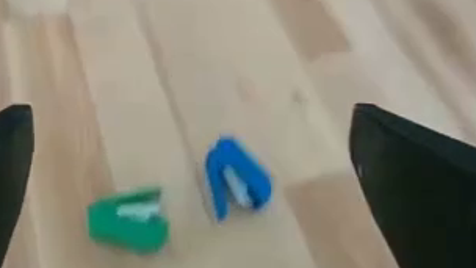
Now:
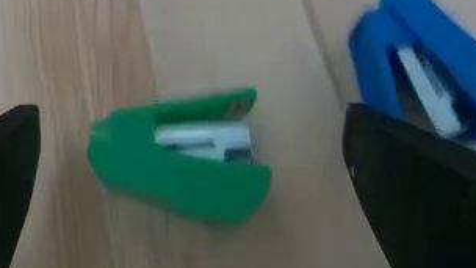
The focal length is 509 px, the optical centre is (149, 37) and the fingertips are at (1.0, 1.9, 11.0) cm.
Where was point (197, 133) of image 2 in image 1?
[135, 208]
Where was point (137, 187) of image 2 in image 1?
[109, 236]
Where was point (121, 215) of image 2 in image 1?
[100, 254]
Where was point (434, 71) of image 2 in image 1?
[239, 176]
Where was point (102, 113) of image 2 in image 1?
[90, 202]
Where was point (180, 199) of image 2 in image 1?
[128, 241]
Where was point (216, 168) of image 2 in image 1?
[145, 225]
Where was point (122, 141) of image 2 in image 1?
[101, 215]
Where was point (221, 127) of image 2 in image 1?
[146, 205]
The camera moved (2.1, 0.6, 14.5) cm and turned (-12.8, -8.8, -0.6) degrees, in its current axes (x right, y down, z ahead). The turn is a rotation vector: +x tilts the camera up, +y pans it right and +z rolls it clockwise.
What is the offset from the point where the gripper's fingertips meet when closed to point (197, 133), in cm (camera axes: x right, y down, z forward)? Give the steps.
Same point in image 1: (135, 208)
Lens distortion: small
Without the rotation = (135, 208) rotated by (12.8, 8.8, 0.6) degrees = (211, 89)
Disparity in y = 89 - 133 = -44 px
Pixels from centre = 89 - 37 = 52 px
Depth = (focal length * move down - pixels from centre * move ahead) / disparity = (509 * 0.6 - 52 * 14.5) / (-44) = (305.4 - 754) / (-44) = -448.6 / (-44) = 10.2 cm
Right of the camera = (x - centre x) * depth / focal length = (197 - 149) * 10.2 / 509 = 1.0 cm
Down from the camera = (y - centre y) * depth / focal length = (133 - 37) * 10.2 / 509 = 1.9 cm
From the fingertips = (right, down, depth) - fingertips = (1.0, 1.9, 10.2) - (1.0, 1.9, 11.0) = (0.0, 0.0, -0.8) cm
Between the fingers? yes
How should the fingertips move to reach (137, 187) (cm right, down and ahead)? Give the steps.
Same point in image 1: (109, 236)
Lens distortion: small
Without the rotation = (109, 236) rotated by (12.8, 8.8, 0.6) degrees = (186, 113)
Disparity in y = 113 - 187 = -74 px
Pixels from centre = 113 - 37 = 76 px
Depth = (focal length * move down - pixels from centre * move ahead) / disparity = (509 * 0.6 - 76 * 14.5) / (-74) = (305.4 - 1102) / (-74) = -796.6 / (-74) = 10.8 cm
Right of the camera = (x - centre x) * depth / focal length = (137 - 149) * 10.8 / 509 = -0.3 cm
Down from the camera = (y - centre y) * depth / focal length = (187 - 37) * 10.8 / 509 = 3.2 cm
From the fingertips = (right, down, depth) - fingertips = (-0.3, 3.2, 10.8) - (1.0, 1.9, 11.0) = (-1.3, 1.3, -0.2) cm
Between the fingers? maybe
